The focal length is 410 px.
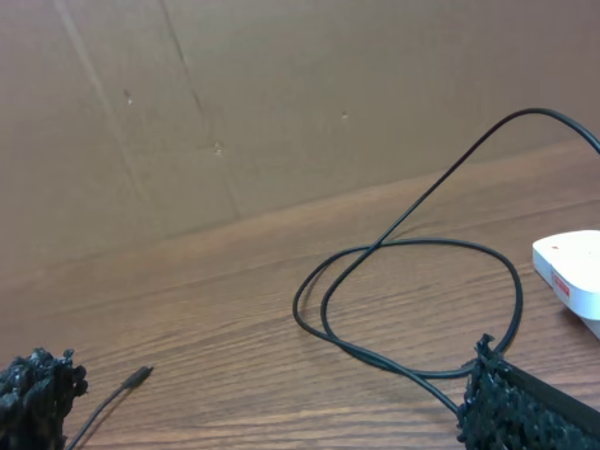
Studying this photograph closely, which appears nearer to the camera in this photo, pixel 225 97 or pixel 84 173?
pixel 225 97

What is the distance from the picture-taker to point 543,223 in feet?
1.42

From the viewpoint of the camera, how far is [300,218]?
60.3 cm

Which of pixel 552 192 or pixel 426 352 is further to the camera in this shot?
pixel 552 192

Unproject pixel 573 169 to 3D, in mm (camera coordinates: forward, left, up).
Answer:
(510, -325, 66)

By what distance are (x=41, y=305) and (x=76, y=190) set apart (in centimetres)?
19.0

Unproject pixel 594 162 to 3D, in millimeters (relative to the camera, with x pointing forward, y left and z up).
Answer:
(512, -349, 75)

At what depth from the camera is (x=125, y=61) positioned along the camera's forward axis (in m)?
0.56

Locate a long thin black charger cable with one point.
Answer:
[427, 240]

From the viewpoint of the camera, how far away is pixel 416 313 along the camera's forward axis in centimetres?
36.8

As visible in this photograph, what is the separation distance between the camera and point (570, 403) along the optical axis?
72mm

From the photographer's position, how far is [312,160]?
0.61 metres

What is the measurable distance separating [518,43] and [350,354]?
45.1 cm

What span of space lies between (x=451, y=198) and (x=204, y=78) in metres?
0.37

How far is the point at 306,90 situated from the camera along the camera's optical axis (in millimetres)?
571

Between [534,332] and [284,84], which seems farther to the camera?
[284,84]

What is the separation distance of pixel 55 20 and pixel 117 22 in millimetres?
90

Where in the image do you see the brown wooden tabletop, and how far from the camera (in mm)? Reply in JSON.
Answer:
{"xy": [225, 308], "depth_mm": 453}

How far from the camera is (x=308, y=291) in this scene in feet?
1.44
